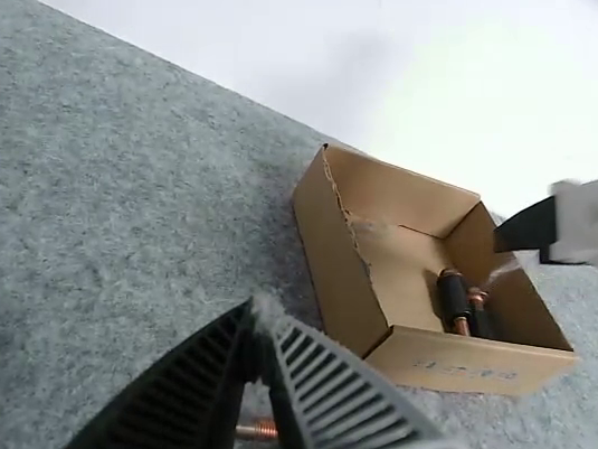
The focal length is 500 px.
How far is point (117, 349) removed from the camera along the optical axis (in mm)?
223

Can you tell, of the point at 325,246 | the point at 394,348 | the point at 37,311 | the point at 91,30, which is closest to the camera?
the point at 37,311

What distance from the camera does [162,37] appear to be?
1.437 ft

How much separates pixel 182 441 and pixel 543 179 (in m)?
0.538

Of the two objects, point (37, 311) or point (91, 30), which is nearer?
point (37, 311)

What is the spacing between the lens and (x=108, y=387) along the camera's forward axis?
0.685 ft

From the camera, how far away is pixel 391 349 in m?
0.259

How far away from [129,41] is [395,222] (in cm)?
27.3

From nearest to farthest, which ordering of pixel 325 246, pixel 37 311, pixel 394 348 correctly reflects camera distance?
pixel 37 311 → pixel 394 348 → pixel 325 246

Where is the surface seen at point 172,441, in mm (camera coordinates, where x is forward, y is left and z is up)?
(83, 21, -36)

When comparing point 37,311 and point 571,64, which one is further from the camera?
point 571,64

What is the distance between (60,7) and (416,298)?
1.199 ft

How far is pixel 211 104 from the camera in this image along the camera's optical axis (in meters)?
0.426

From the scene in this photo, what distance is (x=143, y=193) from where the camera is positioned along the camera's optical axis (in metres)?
0.305

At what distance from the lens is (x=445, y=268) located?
389 mm

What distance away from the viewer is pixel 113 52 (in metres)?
0.408

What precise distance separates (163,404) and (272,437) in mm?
148

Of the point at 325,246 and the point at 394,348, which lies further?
the point at 325,246

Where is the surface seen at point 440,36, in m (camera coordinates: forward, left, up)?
(0.445, -0.123, 0.162)

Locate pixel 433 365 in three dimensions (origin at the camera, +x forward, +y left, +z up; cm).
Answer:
(28.1, -7.5, -7.8)

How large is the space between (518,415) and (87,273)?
27.7cm

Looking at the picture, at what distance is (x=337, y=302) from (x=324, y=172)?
94 mm

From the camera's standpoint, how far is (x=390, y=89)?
1.550ft
